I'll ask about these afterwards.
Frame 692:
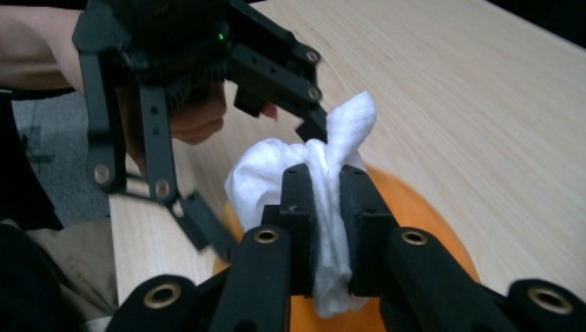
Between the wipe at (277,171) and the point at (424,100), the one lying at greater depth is the point at (424,100).
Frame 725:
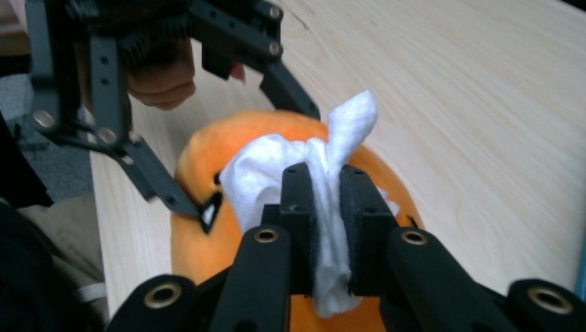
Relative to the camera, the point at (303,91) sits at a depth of 15.8 centimeters.
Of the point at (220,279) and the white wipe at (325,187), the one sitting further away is the white wipe at (325,187).
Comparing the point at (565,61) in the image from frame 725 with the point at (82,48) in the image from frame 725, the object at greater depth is the point at (565,61) in the image from frame 725.
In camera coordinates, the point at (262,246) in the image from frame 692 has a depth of 6.3 centimeters.
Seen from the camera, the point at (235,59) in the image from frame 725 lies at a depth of 16.4 centimeters.
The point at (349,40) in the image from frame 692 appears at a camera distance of 41.4 centimeters.
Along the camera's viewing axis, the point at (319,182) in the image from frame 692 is 9.0 centimeters out.
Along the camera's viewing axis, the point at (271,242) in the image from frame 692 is 6.4 centimeters out.
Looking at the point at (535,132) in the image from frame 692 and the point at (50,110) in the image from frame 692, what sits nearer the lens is the point at (535,132) in the image from frame 692.
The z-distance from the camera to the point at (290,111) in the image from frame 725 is 16.1 centimeters.
